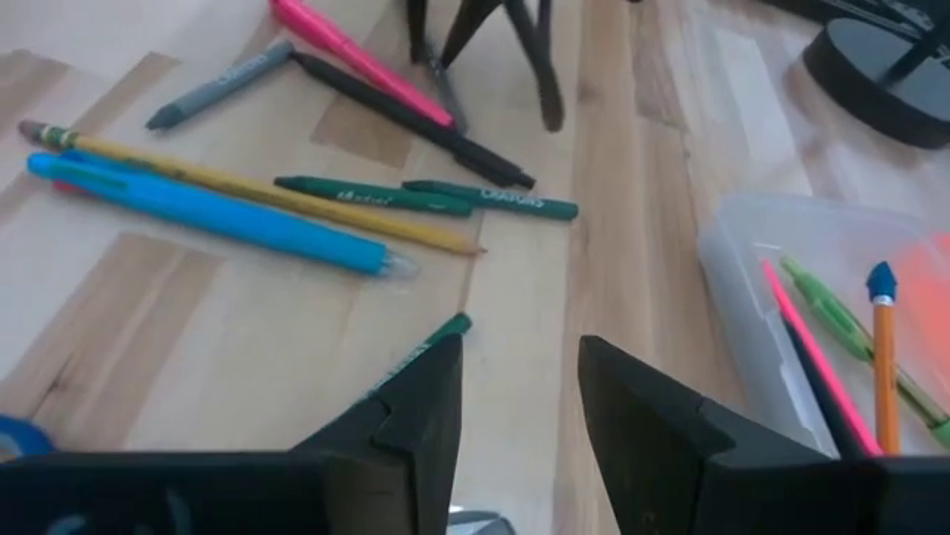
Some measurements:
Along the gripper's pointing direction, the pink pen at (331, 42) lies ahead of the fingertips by 196 mm.
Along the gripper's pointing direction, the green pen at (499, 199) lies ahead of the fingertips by 136 mm.
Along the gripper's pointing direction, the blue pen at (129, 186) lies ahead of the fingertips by 82 mm.
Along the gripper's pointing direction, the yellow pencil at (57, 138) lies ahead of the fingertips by 97 mm.
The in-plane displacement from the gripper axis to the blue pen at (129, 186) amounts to 140 mm to the left and 22 mm up.
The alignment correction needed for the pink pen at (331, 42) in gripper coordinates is 91 mm to the left and 80 mm up.
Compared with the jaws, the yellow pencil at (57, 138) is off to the left.
